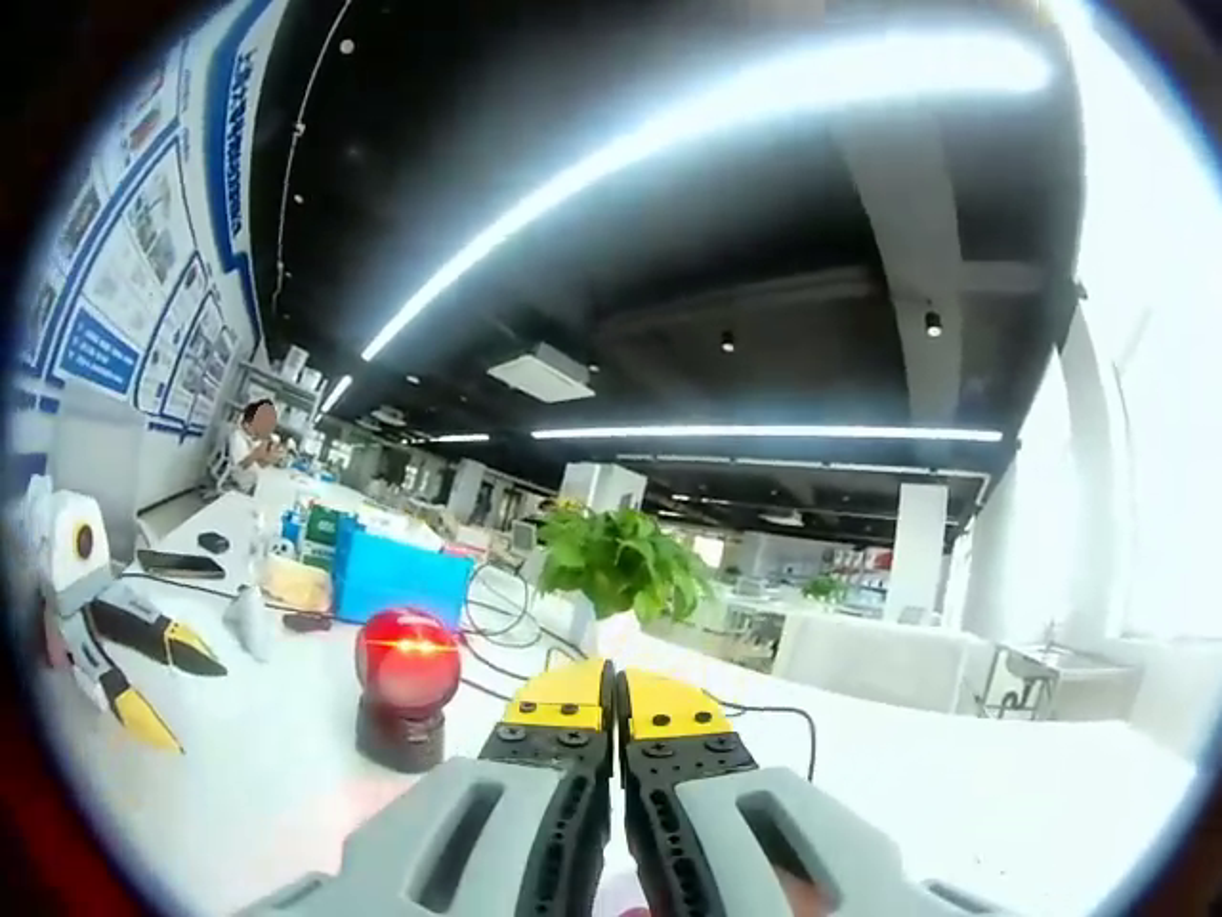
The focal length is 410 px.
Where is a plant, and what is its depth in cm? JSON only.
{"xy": [621, 560], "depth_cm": 71.9}
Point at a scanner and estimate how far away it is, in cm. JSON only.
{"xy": [405, 684], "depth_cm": 24.1}
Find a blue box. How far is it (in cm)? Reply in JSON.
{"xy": [398, 575], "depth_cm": 53.0}
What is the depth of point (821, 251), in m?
1.942
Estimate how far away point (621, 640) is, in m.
0.754
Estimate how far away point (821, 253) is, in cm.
195.8
